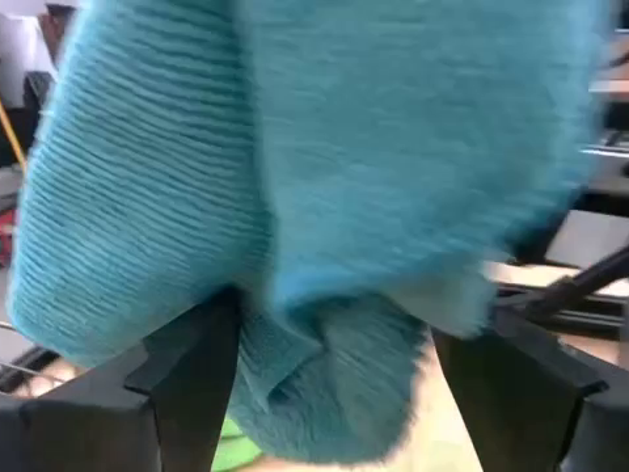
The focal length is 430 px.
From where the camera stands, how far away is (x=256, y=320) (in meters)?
0.100

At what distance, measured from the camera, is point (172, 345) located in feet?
0.240

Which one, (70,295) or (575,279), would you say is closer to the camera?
(70,295)

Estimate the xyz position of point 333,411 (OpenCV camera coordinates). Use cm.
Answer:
(0.4, 4.2, 10.1)

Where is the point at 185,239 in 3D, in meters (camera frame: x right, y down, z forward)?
(-0.026, 0.001, 0.085)

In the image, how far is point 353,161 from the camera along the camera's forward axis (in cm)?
7.3

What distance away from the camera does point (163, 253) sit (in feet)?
0.282

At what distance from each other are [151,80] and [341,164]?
37mm

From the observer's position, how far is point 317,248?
0.078 metres

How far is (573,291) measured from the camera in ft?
1.570

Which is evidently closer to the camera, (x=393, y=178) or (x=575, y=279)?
(x=393, y=178)

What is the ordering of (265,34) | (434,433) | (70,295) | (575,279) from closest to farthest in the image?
(265,34)
(70,295)
(434,433)
(575,279)

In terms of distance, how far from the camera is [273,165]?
0.254 ft

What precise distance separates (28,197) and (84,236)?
1.4cm

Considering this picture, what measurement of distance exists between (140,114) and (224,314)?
0.142 ft

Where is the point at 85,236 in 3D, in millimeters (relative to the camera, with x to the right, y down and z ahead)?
(-48, 0, 87)

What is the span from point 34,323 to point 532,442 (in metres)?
0.106

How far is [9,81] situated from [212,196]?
512.9cm

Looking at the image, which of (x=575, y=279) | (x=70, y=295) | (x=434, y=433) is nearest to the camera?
(x=70, y=295)

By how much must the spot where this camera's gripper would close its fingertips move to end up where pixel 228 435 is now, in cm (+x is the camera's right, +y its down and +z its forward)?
(-7.9, 14.9, 24.4)

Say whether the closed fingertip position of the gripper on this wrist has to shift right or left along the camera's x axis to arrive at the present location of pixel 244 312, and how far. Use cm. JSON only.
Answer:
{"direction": "left", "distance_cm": 2.3}

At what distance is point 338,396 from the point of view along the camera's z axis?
9.8 centimetres

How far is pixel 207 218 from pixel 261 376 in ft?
0.146

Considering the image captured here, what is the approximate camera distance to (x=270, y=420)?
0.108m

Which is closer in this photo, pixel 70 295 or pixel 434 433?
pixel 70 295

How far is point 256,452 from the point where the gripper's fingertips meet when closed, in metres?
0.280

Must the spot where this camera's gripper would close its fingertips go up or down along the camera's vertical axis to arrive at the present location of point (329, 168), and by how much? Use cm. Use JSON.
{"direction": "up", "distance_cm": 3.2}
